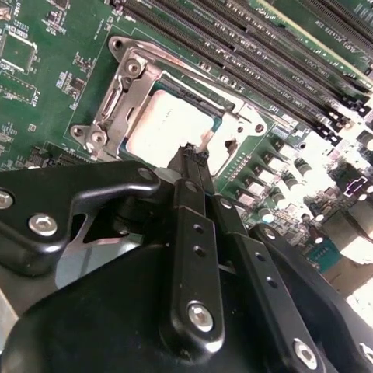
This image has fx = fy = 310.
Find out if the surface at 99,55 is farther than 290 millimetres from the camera no
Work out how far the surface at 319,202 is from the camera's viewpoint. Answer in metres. 0.22 metres
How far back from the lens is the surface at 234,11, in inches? 6 inches
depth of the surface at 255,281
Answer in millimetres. 83 millimetres
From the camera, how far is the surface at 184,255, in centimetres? 8 centimetres
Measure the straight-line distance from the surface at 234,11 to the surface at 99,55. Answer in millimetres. 72 millimetres
